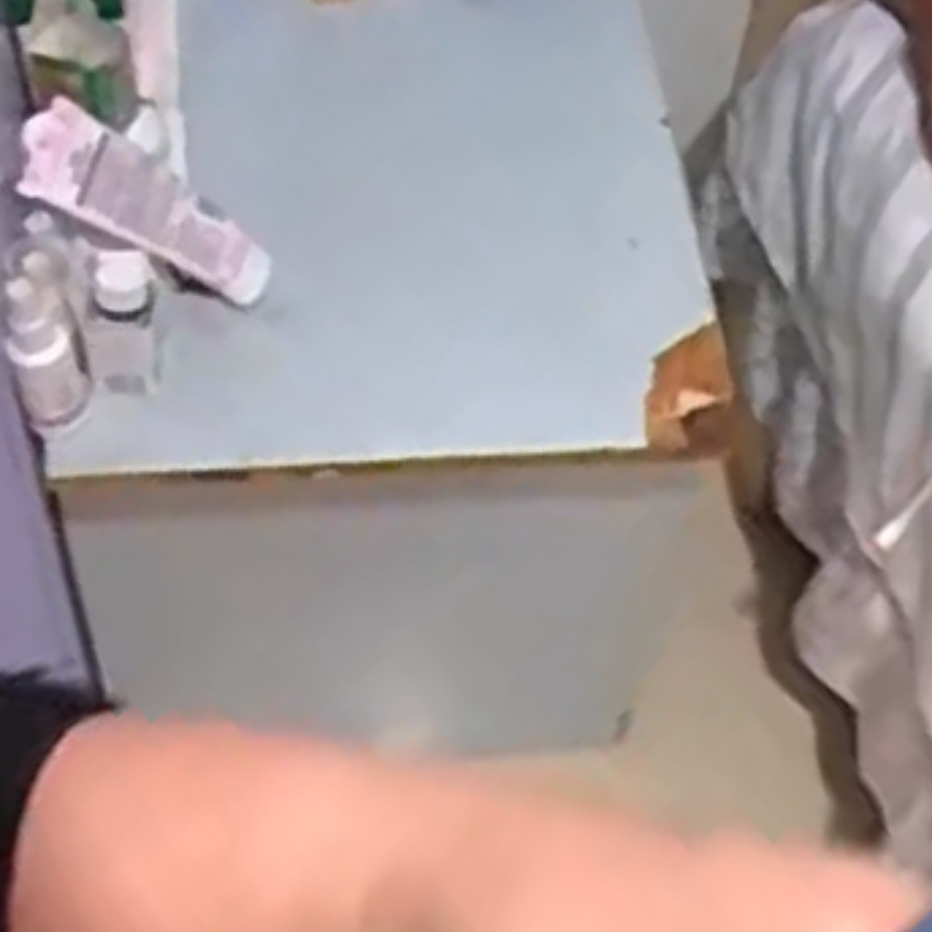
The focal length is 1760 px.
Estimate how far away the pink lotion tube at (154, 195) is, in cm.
101.4
